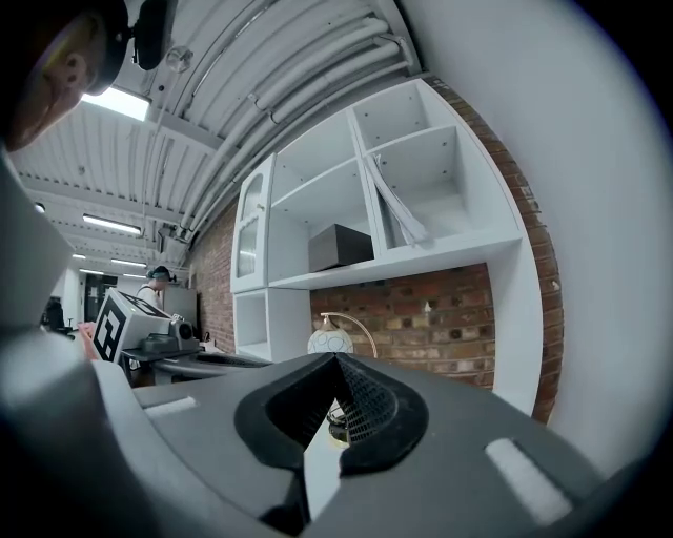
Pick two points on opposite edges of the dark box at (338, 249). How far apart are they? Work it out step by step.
True span ~ 10.2 cm
Edge pixels: (333, 224), (342, 266)
Span in the image = sqrt((342 - 333)**2 + (266 - 224)**2) = 43 px
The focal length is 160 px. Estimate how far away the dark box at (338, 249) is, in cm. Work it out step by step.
Distance from the camera = focal length * true span / span in the image = 160 * 10.2 / 43 = 38.0 cm
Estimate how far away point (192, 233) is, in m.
2.21
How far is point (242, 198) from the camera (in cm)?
74.8
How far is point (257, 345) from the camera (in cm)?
65.2
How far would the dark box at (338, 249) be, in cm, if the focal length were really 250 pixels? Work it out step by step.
Distance from the camera = focal length * true span / span in the image = 250 * 10.2 / 43 = 59.3 cm
